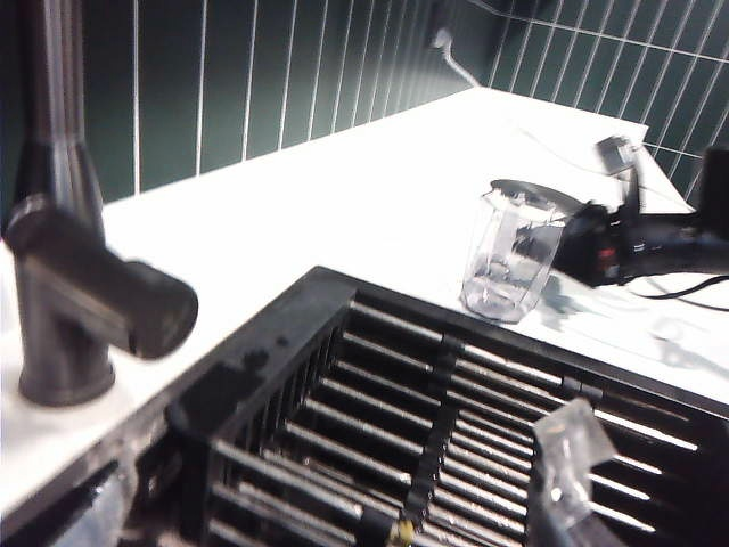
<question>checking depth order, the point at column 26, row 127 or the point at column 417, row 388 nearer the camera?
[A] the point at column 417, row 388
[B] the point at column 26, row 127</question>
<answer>B</answer>
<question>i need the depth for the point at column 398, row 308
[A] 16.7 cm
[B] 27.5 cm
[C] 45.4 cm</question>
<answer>C</answer>
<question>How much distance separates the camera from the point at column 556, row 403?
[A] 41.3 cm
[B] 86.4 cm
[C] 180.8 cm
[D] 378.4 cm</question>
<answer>A</answer>
